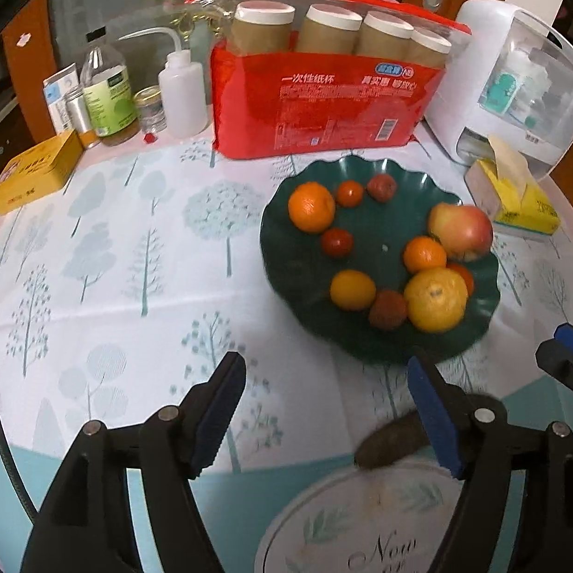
Prompt: How wide is the small red fruit near [338, 242] from the gripper's point of view, in cm? Return JSON.
Response: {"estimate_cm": 2.9}

Prompt: Checking: how far is the green plate near [279, 267] from the large orange near [312, 207], in cm? Return JSON.
Response: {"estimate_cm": 6.2}

